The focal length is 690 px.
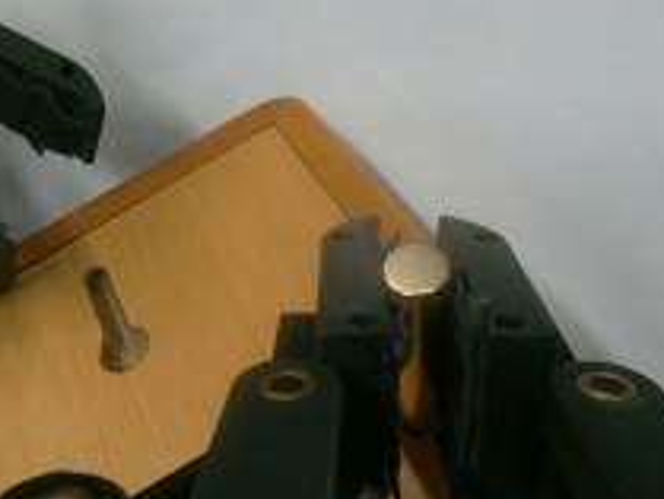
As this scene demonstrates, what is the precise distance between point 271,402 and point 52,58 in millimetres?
115

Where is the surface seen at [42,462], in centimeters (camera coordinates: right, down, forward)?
(-4.5, 3.3, 10.7)

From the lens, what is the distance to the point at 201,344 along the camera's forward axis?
0.129m

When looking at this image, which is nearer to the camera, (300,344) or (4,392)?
(300,344)

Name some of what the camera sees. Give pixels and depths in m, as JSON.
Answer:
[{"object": "brass peg", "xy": [417, 274], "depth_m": 0.085}]

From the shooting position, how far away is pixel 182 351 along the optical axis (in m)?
0.129

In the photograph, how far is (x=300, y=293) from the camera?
11.7 cm

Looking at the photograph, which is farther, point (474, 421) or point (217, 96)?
point (217, 96)

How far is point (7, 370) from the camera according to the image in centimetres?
13.7

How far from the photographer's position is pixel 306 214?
0.140 metres

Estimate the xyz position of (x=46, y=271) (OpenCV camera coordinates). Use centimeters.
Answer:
(-6.2, 0.5, 14.9)

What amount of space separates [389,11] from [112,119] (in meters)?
0.088

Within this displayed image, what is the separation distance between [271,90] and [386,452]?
0.139 metres

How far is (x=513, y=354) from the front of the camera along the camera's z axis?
7.2cm

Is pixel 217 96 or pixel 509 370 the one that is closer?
pixel 509 370

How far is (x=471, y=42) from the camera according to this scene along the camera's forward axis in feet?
0.613

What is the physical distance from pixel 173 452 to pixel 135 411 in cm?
2.5

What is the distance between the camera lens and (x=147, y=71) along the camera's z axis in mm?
215
